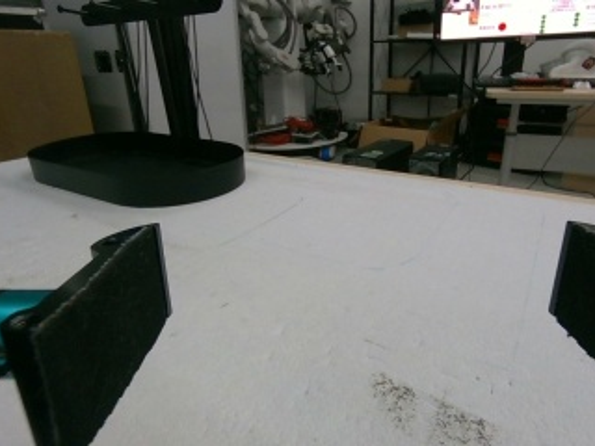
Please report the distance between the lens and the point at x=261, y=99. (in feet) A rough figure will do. 10 feet
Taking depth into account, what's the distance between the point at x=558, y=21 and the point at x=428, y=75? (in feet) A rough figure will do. 4 feet
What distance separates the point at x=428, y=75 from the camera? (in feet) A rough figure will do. 9 feet
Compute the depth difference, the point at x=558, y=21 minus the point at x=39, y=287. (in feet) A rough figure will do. 4 feet
